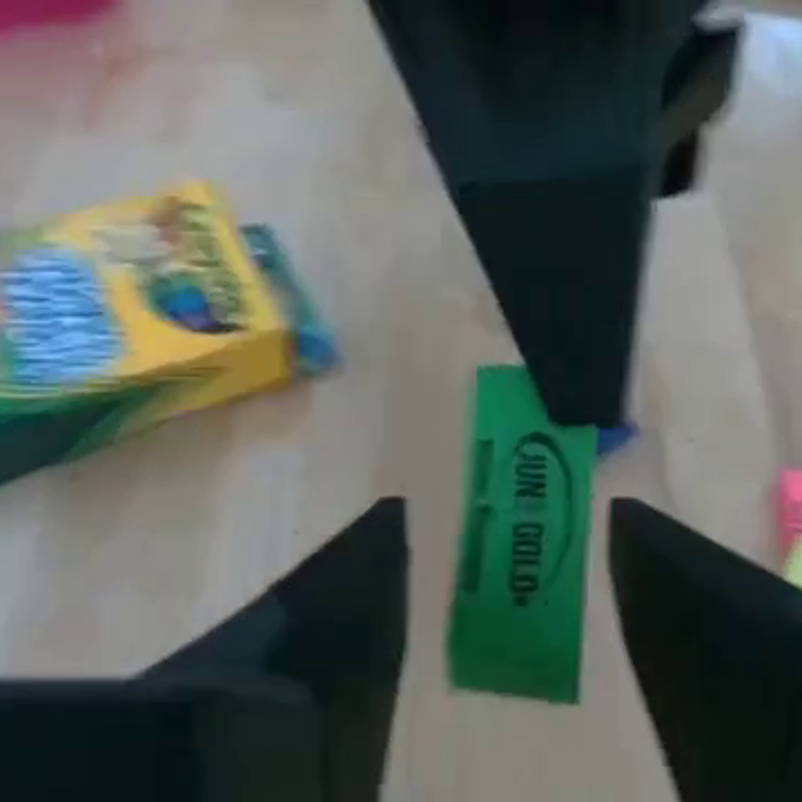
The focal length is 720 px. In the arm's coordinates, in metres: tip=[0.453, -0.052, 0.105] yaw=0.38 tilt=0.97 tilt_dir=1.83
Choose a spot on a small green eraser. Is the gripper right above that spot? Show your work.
Small green eraser: pixel (517, 602)
Going straight down, the gripper lands at: (513, 533)
Error right in the image ~ -0.001 m
Error up in the image ~ -0.014 m
Image right, in the arm's axes = (cos(yaw), sin(yaw)) = (cos(0.38), sin(0.38)) = (0.929, 0.371)
Image up, in the arm's axes = (-sin(yaw), cos(yaw)) = (-0.371, 0.929)
Move = error right * image right + error up * image up = -0.001 * (0.929, 0.371) + (-0.014) * (-0.371, 0.929) = (0.004, -0.013) m
Goal = tip + move = (0.453, -0.052) + (0.004, -0.013) = (0.457, -0.065) m
Length of the move = sqrt(0.004**2 + (-0.013)**2) = 0.014 m
Lined up (within 0.02 m)? 0.014 < 0.02, so yes
